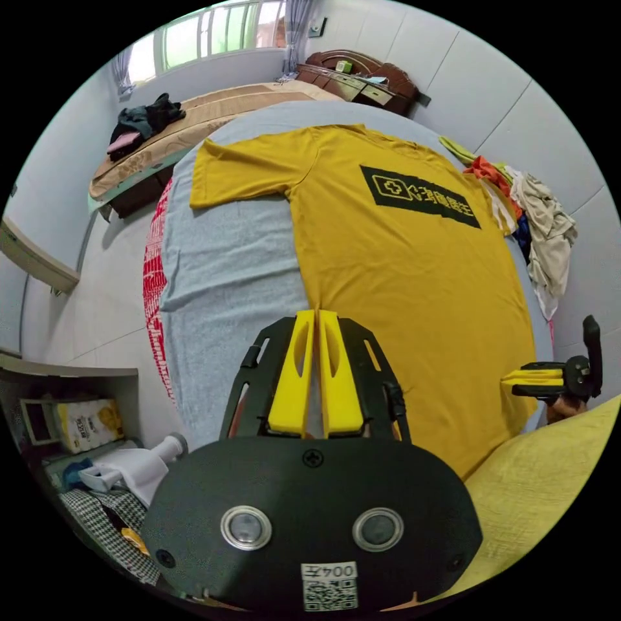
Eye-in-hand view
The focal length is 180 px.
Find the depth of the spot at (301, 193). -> Looks like 0.219 m.
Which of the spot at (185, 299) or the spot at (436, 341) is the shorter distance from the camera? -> It's the spot at (185, 299).
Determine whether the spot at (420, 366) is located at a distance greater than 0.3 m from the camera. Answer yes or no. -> No
